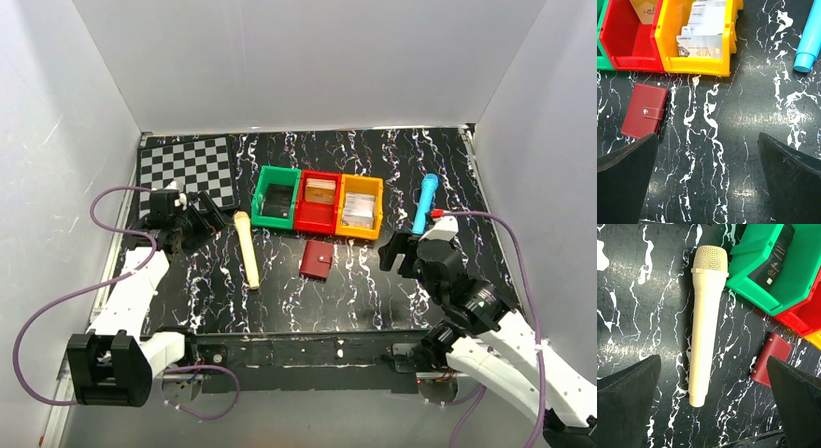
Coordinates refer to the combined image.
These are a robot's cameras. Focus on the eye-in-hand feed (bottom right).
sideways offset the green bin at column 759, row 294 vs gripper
right 6.8 cm

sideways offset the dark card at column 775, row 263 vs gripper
right 10.3 cm

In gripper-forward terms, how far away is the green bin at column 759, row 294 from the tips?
around 14.8 cm

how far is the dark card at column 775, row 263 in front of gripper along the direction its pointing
around 21.5 cm

